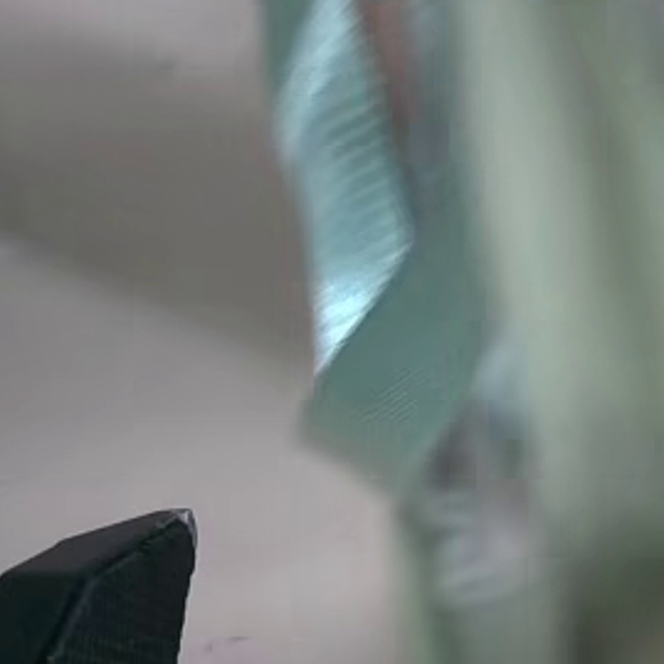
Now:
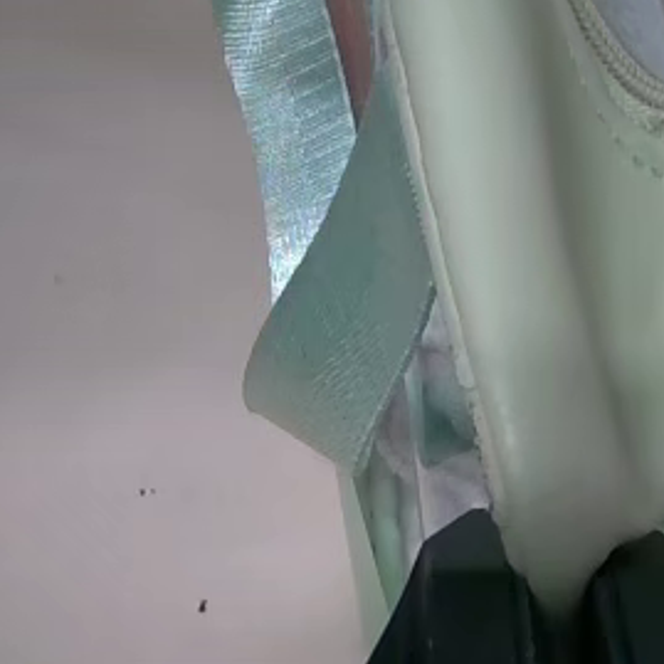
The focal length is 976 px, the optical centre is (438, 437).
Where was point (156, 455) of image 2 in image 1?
[197, 500]
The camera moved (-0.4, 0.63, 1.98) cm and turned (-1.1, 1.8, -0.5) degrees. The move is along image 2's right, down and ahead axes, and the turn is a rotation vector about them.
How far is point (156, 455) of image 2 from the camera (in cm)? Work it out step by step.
In image 1: (197, 500)
Lens distortion: small
Without the rotation = (197, 500) rotated by (1.1, -1.8, 0.5) degrees = (164, 479)
Shift in y = 479 - 455 = 24 px
Pixels from centre = 479 - 437 = 42 px
Depth = (focal length * move down - pixels from centre * move ahead) / shift = (976 * 0.63 - 42 * 1.98) / 24 = (614.88 - 83.16) / 24 = 531.72 / 24 = 22.2 cm
